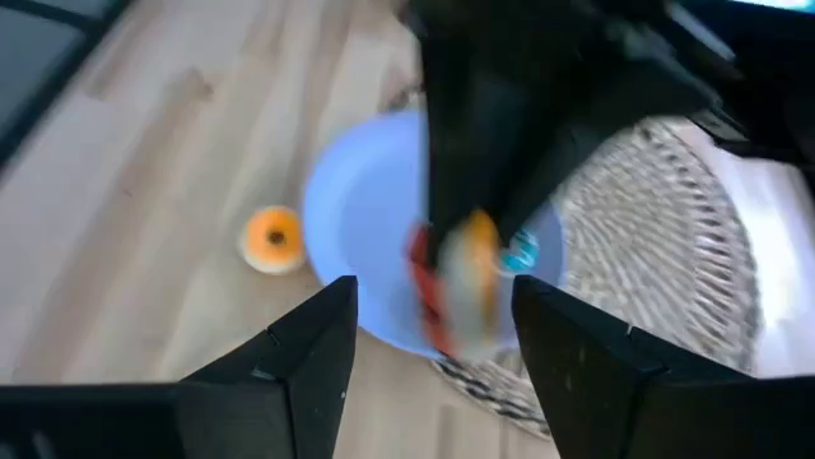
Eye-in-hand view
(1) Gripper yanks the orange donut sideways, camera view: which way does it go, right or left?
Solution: right
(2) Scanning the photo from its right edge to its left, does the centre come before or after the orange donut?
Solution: before
